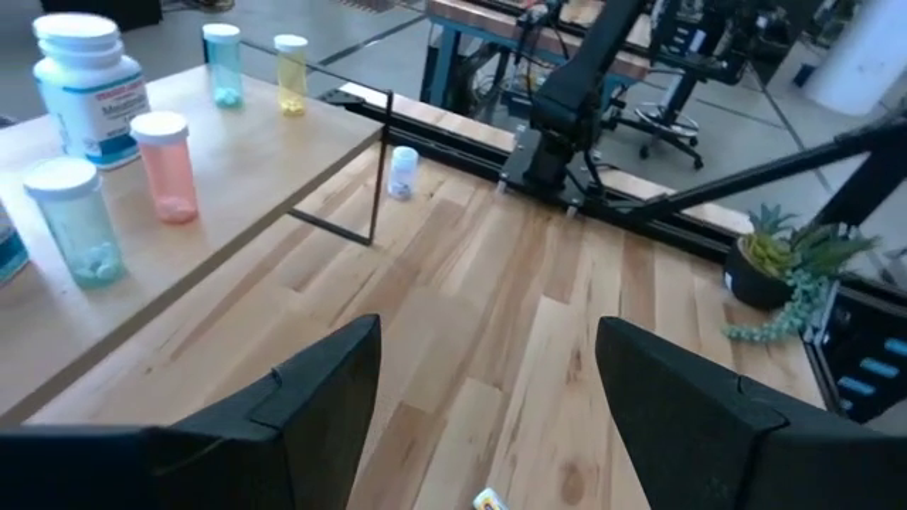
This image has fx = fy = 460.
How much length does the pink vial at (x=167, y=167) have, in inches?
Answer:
~2.6 in.
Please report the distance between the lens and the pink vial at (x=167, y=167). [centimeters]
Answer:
~25.5 cm.
